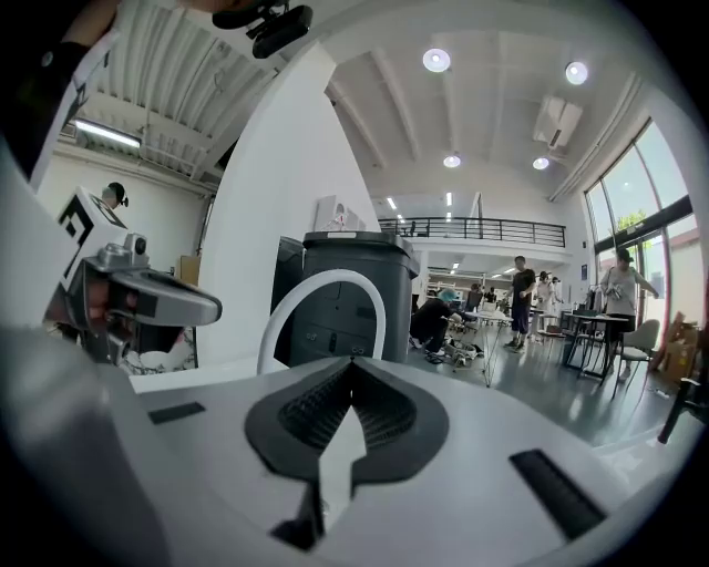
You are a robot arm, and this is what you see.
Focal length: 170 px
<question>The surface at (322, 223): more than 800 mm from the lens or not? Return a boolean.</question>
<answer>true</answer>
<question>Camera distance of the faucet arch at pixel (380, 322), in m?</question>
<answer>0.27 m</answer>
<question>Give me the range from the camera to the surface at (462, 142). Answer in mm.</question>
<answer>3577 mm</answer>
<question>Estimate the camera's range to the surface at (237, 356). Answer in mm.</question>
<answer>489 mm</answer>
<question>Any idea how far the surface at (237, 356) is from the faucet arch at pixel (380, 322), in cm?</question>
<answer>54 cm</answer>
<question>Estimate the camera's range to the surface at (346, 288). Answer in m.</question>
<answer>0.70 m</answer>
